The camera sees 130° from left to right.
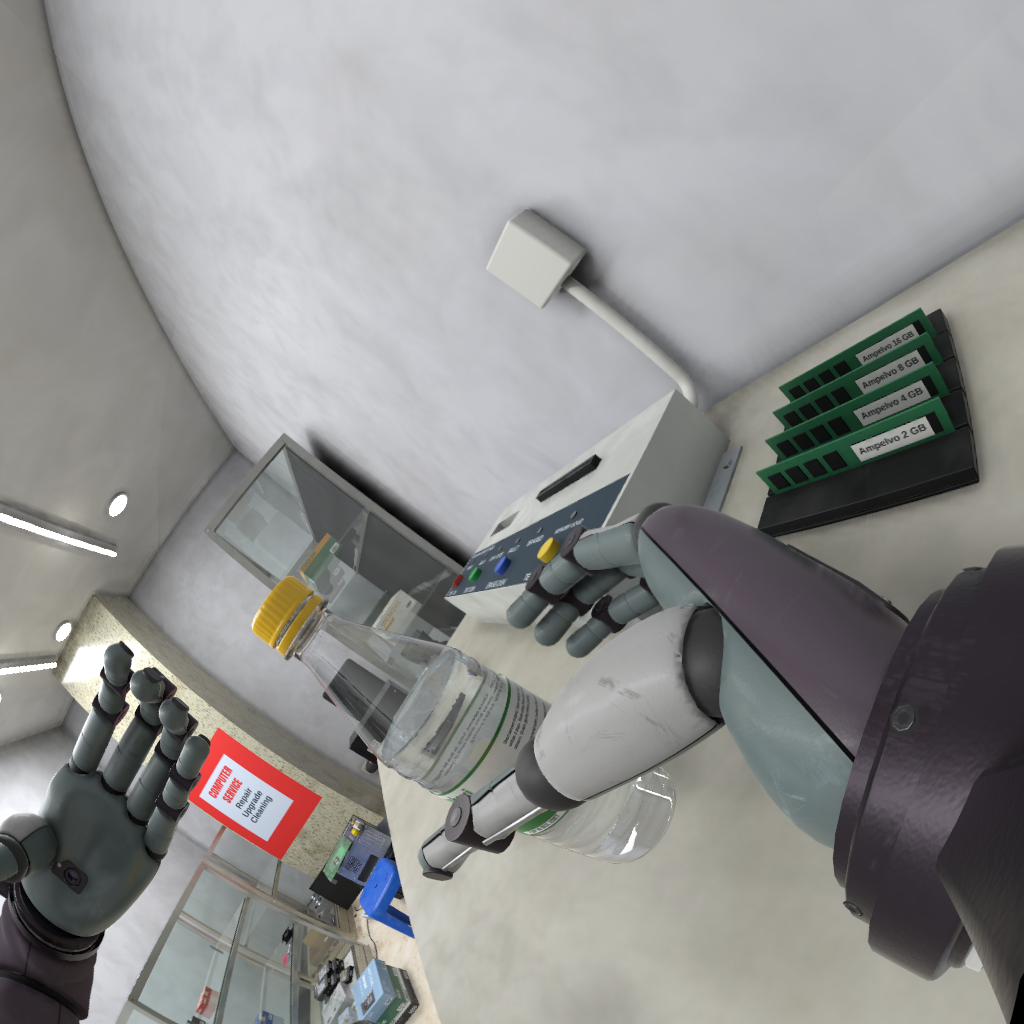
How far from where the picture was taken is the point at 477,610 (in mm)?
678

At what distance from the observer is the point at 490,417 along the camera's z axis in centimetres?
78.6

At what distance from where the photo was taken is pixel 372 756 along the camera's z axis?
1.675m

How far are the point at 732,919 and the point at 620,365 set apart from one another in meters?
0.534

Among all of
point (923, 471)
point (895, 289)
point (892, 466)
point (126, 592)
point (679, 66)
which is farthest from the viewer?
point (126, 592)

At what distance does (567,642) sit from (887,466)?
19.7cm

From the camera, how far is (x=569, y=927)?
16.9 centimetres

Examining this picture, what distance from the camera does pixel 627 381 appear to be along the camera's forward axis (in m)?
0.537

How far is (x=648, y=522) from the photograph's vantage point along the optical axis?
0.121m

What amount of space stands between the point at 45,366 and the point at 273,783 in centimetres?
261.0

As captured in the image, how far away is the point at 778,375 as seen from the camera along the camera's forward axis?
37.4 centimetres

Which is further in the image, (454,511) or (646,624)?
(454,511)

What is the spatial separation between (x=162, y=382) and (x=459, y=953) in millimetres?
2604

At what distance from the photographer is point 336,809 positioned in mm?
2321

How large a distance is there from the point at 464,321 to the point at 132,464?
247.8 centimetres

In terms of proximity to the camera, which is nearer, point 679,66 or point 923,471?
point 923,471

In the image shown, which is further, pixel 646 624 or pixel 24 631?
pixel 24 631

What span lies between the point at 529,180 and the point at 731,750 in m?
0.490

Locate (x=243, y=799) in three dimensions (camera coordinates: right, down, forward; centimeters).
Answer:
(-172.6, 184.8, 212.7)

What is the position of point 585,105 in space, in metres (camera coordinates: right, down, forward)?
(0.062, -0.343, 0.268)

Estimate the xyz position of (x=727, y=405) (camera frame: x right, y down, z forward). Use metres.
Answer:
(0.235, -0.116, 0.444)

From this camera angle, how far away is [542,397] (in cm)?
66.0

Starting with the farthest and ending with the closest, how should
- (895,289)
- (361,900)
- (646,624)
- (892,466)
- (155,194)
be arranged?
(361,900) → (155,194) → (895,289) → (892,466) → (646,624)
